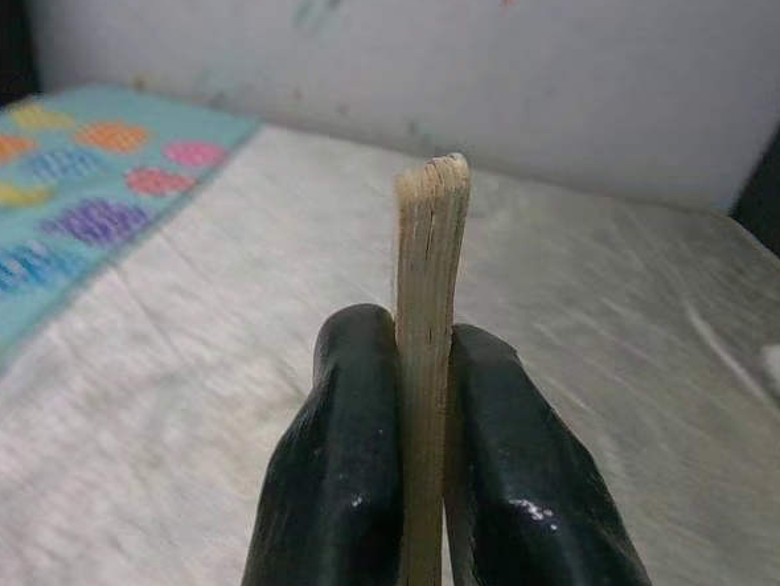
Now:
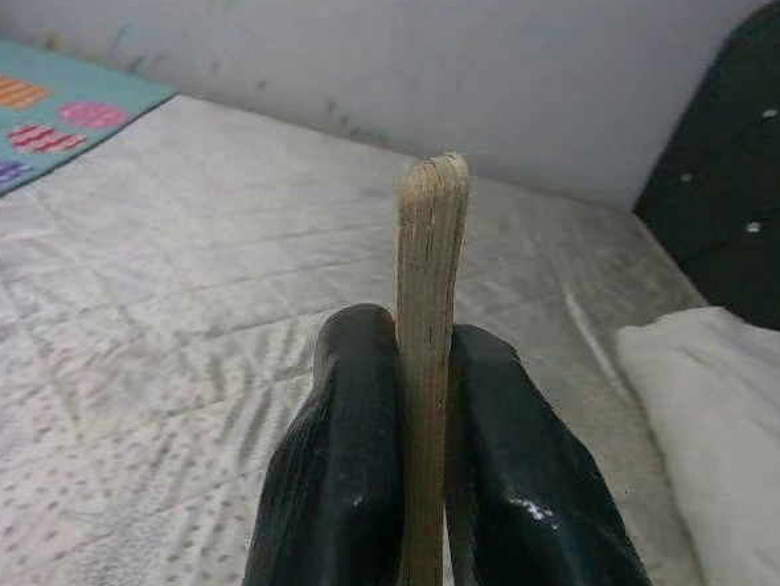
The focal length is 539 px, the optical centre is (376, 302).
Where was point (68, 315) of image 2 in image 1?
[223, 360]
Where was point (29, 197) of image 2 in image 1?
[159, 242]
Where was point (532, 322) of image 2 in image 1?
[664, 342]
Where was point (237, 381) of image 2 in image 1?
hidden
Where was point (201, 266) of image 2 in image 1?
[332, 302]
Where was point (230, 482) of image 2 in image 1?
hidden
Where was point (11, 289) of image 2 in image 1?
[165, 336]
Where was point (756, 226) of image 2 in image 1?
out of view
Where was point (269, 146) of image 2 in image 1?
[359, 172]
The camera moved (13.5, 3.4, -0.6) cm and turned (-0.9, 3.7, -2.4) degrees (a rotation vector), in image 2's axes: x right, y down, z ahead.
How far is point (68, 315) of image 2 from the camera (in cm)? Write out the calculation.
Same point in image 1: (223, 360)
Lens distortion: small
Without the rotation = (223, 360) rotated by (0.9, -3.7, 2.4) degrees = (183, 345)
Shift in x = 183 - 68 = 115 px
Pixels from centre = 183 - 376 = -193 px
Depth = (focal length * move right - pixels from centre * move ahead) / shift = (539 * 13.5 - (-193) * (-0.6)) / 115 = (7276.5 - 115.8) / 115 = 7160.7 / 115 = 62.3 cm
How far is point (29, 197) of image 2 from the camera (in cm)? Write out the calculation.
Same point in image 1: (159, 242)
Lens distortion: small
Without the rotation = (159, 242) rotated by (0.9, -3.7, 2.4) degrees = (120, 221)
Shift in x = 120 - 29 = 91 px
Pixels from centre = 120 - 376 = -256 px
Depth = (focal length * move right - pixels from centre * move ahead) / shift = (539 * 13.5 - (-256) * (-0.6)) / 91 = (7276.5 - 153.6) / 91 = 7122.9 / 91 = 78.3 cm
